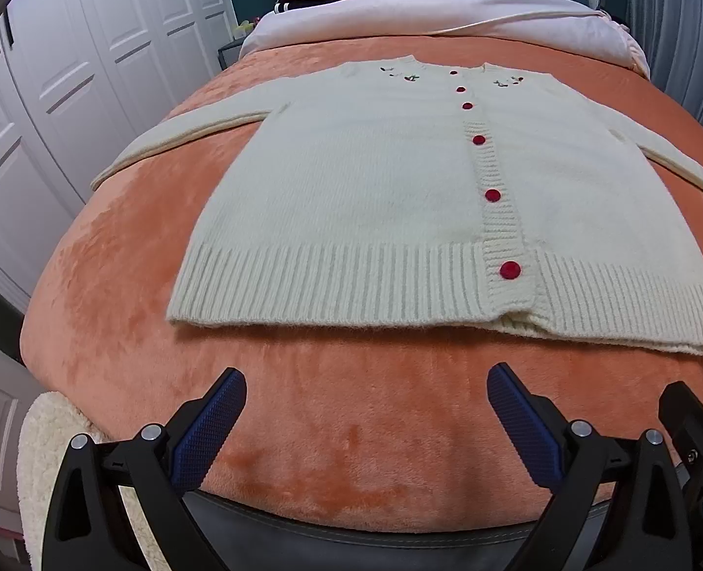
Is there an orange bedspread in this image? Answer: Yes
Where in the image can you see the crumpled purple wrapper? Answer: I don't see a crumpled purple wrapper.
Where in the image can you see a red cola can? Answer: This photo doesn't show any red cola can.
Given the spot at x=317, y=25 and the spot at x=541, y=391, return the one farther from the camera. Reply in plain English. Answer: Looks like the spot at x=317, y=25.
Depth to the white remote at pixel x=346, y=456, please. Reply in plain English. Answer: I can't see the white remote here.
Who's farther from the camera here, the cream knit cardigan at pixel x=375, y=196 or the spot at x=317, y=277? Reply in plain English. Answer: My answer is the cream knit cardigan at pixel x=375, y=196.
